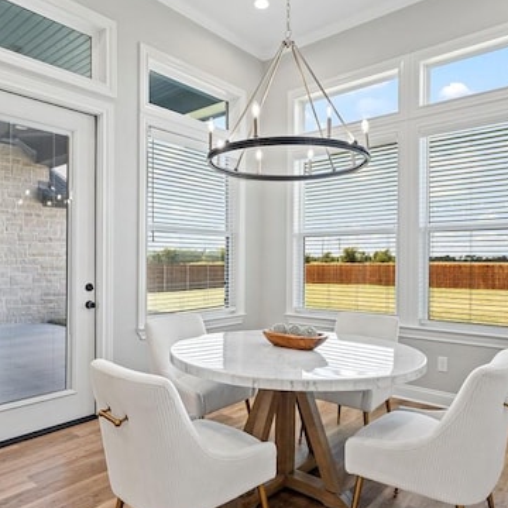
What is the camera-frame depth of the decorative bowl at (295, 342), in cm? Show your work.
Opposite edges: (263, 335), (327, 339)
True size across the view ≈ 33.3 cm
Size in the image = √((327 − 263)² + (339 − 335)²) = 64 px
Focal length ≈ 430 px
Depth = focal length × true size / size in the image = 430 × 33.3 / 64 = 223.7 cm
